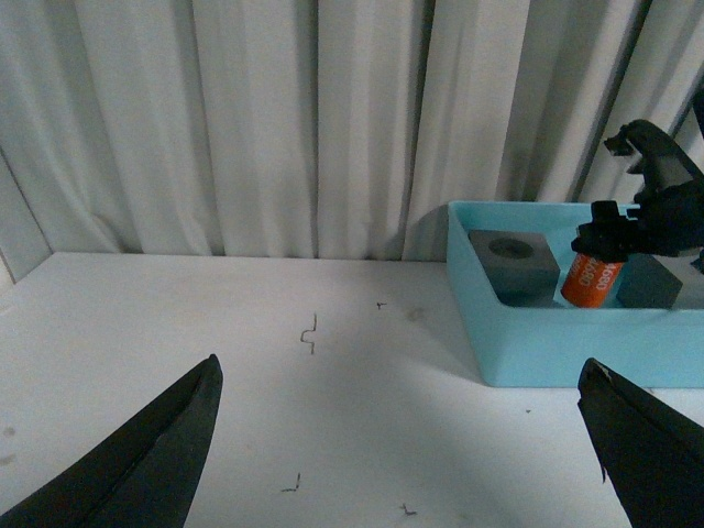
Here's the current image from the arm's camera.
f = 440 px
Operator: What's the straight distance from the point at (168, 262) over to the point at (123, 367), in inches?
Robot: ~8 inches
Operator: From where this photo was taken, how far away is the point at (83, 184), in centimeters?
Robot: ~57 centimeters
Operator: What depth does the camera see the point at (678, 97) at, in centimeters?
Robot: ~50 centimeters
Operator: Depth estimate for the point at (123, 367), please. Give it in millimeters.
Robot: ~454 millimeters
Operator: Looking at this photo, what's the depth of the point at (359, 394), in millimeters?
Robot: ~428 millimeters
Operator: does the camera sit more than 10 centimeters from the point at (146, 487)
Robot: No
